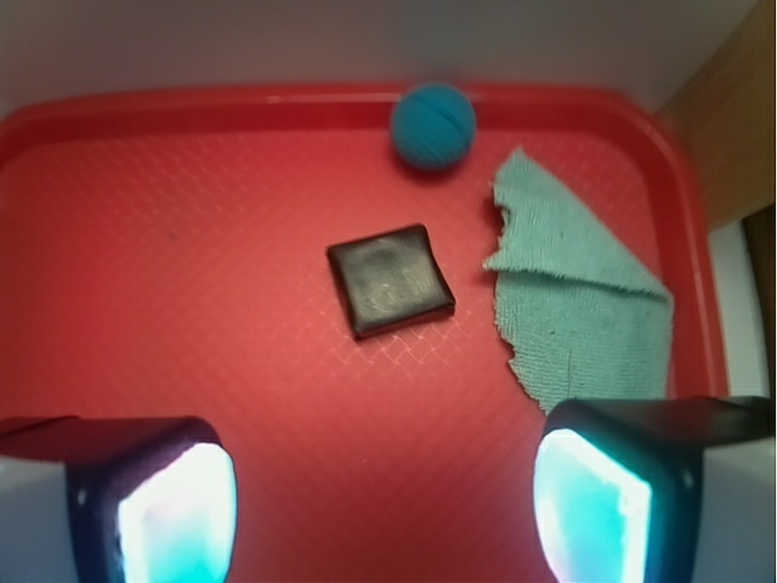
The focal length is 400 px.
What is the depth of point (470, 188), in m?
0.212
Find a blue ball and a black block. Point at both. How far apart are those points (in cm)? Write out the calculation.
Blue ball: at (434, 125), depth ~ 19.1 cm
Black block: at (389, 279), depth ~ 18.3 cm
Offset across the image ~ 7.8 cm
Depth offset = 19.1 - 18.3 = 0.8 cm
Distance = sqrt(offset across the image**2 + depth offset**2) = sqrt(7.8**2 + 0.8**2) = 7.8 cm
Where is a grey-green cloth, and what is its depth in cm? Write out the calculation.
Pixel: (577, 298)
Edges: (496, 286), (645, 266)
Span in pixels = sqrt((645 - 496)**2 + (286 - 266)**2) = 150 px
Real span ~ 7.5 cm
Depth = focal length * real span / span in pixels = 400 * 7.5 / 150 = 20.0 cm
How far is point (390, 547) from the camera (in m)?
0.178
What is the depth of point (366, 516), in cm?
18.1
